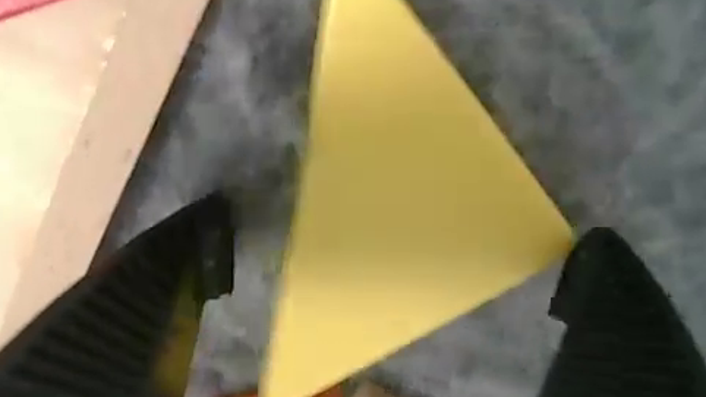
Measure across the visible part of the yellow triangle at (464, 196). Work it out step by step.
True size ≈ 4.2 cm
Edges: (300, 170), (560, 212)
Apparent size = sqrt((560 - 300)^2 + (212 - 170)^2) = 263 px
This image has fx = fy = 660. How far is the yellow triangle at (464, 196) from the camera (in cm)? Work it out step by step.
Distance = focal length * true size / apparent size = 660 * 4.2 / 263 = 10.5 cm
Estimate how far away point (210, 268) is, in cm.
10.8
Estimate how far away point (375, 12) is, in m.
0.090
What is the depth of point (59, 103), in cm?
10.5
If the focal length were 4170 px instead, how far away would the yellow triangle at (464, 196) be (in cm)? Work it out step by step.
Distance = focal length * true size / apparent size = 4170 * 4.2 / 263 = 66.6 cm
